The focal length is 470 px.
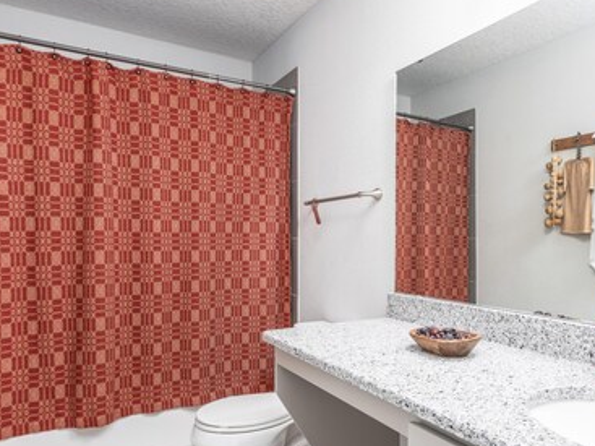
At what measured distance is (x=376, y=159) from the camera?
196 cm

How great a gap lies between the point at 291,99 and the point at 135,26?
3.19ft

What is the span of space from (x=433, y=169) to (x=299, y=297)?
1254mm

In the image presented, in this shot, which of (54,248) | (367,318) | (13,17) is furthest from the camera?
(13,17)

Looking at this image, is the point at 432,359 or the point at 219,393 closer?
the point at 432,359

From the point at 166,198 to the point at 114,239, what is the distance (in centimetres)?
31

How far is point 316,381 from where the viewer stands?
1.34m

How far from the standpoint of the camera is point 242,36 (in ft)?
9.69

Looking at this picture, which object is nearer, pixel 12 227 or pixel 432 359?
pixel 432 359

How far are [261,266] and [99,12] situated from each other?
5.26 feet

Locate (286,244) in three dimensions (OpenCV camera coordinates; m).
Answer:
(-0.04, 0.13, 2.73)

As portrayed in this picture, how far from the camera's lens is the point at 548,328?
116cm

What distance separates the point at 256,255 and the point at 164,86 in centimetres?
97

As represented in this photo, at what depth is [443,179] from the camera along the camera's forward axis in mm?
1642

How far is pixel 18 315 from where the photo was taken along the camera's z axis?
7.35 feet

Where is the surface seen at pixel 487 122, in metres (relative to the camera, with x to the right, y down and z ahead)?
(0.62, -0.33, 1.44)

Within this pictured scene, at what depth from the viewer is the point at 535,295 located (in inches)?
48.8

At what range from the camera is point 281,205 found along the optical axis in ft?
8.95

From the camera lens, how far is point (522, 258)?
1.30m

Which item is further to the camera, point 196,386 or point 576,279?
point 196,386

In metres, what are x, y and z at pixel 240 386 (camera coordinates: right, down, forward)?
(-0.29, 0.90, 2.60)

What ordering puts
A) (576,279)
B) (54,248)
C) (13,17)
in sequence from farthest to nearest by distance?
(13,17)
(54,248)
(576,279)

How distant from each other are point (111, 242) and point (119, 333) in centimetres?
43
